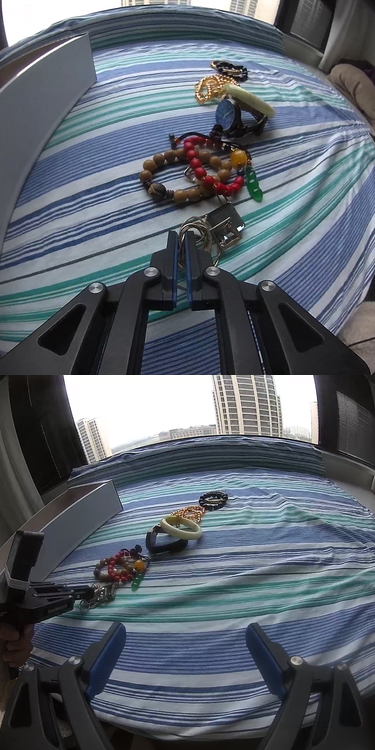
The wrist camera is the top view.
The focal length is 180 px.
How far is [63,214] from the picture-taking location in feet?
0.420

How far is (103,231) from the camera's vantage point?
0.127 metres

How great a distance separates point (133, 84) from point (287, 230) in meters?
0.288

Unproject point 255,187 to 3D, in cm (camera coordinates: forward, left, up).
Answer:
(16.3, -6.5, 0.0)

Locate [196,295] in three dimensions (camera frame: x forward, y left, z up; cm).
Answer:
(6.8, -0.5, -4.7)

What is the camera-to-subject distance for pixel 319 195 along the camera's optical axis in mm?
172

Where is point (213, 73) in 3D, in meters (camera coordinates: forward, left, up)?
(0.290, -0.053, 0.219)

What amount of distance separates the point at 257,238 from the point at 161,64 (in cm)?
34.7

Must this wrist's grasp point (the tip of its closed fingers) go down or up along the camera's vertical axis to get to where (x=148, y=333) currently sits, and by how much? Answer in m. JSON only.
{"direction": "down", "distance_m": 0.065}

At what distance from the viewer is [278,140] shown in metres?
0.209

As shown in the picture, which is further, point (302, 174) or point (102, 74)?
point (102, 74)

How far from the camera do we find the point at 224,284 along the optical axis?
0.069 m

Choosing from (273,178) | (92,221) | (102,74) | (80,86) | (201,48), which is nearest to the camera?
(92,221)

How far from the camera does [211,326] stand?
9.9cm

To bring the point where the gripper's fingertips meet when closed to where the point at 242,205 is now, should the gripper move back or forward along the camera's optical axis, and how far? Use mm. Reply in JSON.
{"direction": "forward", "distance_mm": 25}

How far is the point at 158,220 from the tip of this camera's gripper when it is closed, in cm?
2.2

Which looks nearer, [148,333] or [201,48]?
[148,333]

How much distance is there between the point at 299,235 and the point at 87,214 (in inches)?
7.74

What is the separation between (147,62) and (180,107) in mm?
195

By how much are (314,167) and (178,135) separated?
0.601 ft

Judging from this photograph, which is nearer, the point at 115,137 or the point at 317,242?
the point at 317,242

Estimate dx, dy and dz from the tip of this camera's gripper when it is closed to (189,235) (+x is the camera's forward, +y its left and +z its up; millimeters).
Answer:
(-13, -8, 5)

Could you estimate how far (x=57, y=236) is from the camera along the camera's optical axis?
117 millimetres

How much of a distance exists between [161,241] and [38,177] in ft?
0.499

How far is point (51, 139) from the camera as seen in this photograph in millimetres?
170

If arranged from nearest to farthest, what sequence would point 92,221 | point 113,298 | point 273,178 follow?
point 113,298 < point 92,221 < point 273,178

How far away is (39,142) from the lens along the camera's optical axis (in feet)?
0.498
